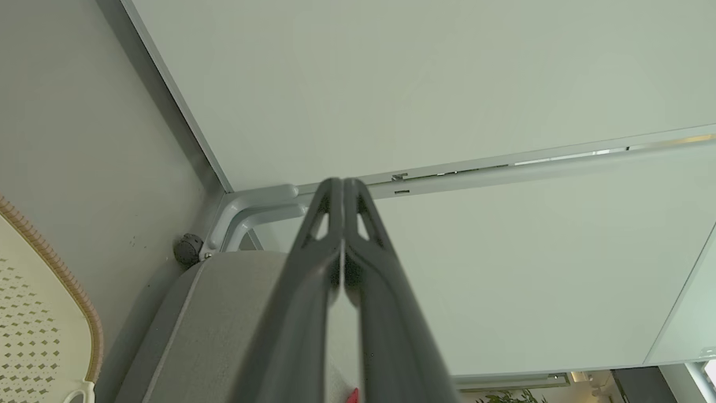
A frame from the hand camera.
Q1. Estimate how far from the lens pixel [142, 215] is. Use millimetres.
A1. 724

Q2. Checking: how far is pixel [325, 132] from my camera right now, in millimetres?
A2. 797

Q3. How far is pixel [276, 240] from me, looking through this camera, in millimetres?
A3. 1014

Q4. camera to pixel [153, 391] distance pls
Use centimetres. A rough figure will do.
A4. 54

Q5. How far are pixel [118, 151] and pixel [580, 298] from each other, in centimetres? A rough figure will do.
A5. 123

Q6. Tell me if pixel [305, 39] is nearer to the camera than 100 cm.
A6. Yes.

